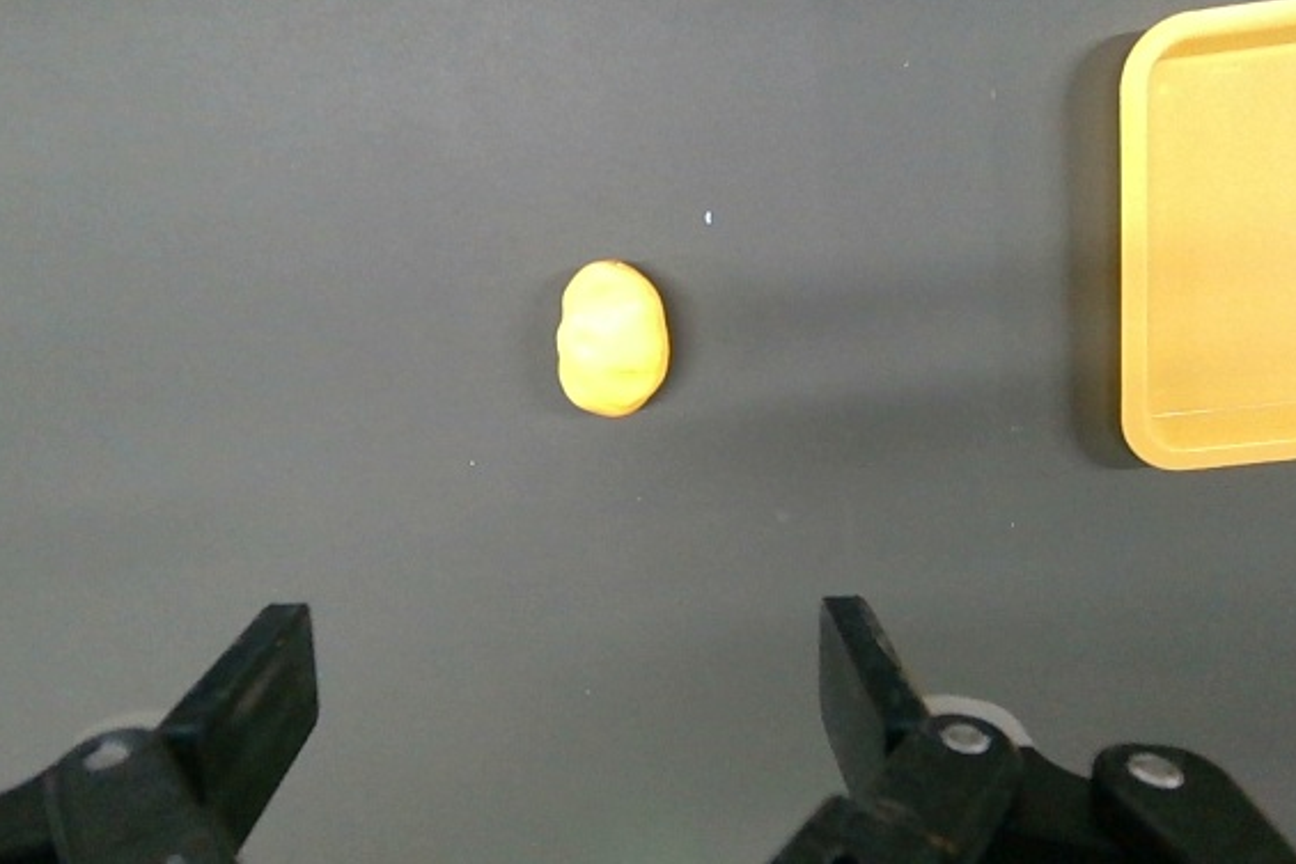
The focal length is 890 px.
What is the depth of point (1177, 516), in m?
0.567
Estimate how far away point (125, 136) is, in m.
0.540
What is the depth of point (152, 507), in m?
0.598
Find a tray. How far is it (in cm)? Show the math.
Location: (1239, 95)
Endpoints: (1237, 5), (1237, 464)
Span in pixels = 464 - 5 = 459 px
Real span ≈ 26.7 cm
Depth = focal length × real span / span in pixels = 890 × 26.7 / 459 = 51.8 cm
